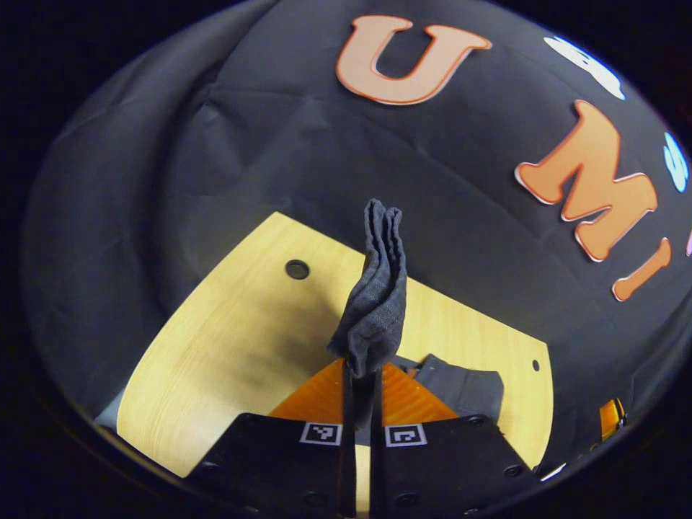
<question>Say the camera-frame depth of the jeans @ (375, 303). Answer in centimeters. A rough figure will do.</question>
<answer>13 centimeters</answer>
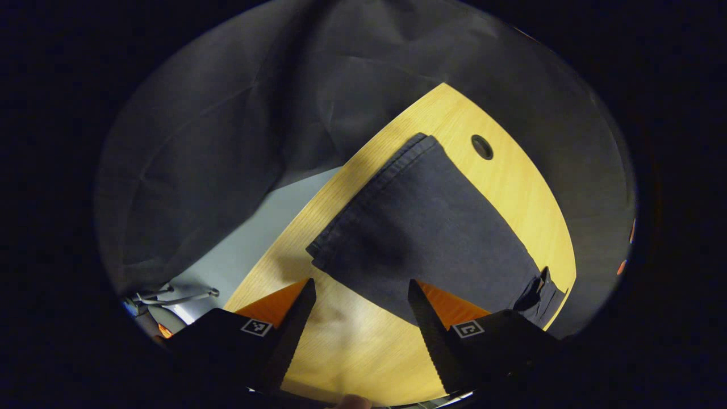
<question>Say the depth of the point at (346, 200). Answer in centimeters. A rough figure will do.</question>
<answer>22 centimeters</answer>
